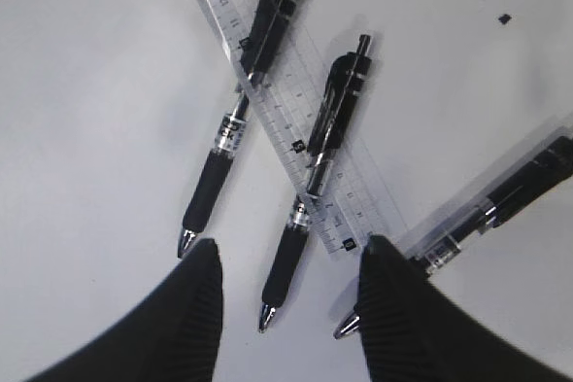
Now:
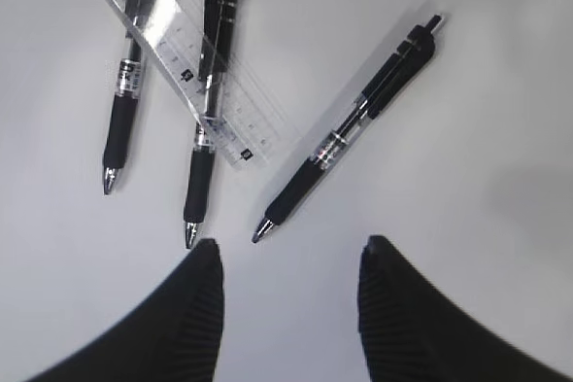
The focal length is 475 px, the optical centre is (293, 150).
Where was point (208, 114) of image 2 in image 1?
[312, 191]
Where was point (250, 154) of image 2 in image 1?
[353, 244]
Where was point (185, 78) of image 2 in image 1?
[296, 149]
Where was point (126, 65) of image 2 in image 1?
[230, 122]
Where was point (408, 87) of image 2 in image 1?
[537, 199]
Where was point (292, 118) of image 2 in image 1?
[401, 209]
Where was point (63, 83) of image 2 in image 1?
[151, 126]
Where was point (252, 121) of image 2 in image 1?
[363, 209]
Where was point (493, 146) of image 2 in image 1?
out of view
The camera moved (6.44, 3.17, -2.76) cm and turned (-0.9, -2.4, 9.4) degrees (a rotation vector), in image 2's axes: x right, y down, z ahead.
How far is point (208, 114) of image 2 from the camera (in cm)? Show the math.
In image 1: (312, 191)
Lens distortion: small
Without the rotation = (312, 191) rotated by (0.9, 2.4, -9.4) degrees = (338, 178)
Disparity in x = 338 - 208 = 130 px
Pixels from centre = 338 - 293 = 45 px
Depth = (focal length × move right - pixels from centre × move ahead) / disparity = (475 × 6.44 - 45 × (-2.76)) / 130 = (3059 - (-124.2)) / 130 = 3183.2 / 130 = 24.5 cm
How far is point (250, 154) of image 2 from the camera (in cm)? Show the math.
In image 1: (353, 244)
Lens distortion: small
Without the rotation = (353, 244) rotated by (0.9, 2.4, -9.4) degrees = (387, 224)
Disparity in x = 387 - 250 = 137 px
Pixels from centre = 387 - 293 = 94 px
Depth = (focal length × move right - pixels from centre × move ahead) / disparity = (475 × 6.44 - 94 × (-2.76)) / 137 = (3059 - (-259.44)) / 137 = 3318.44 / 137 = 24.2 cm
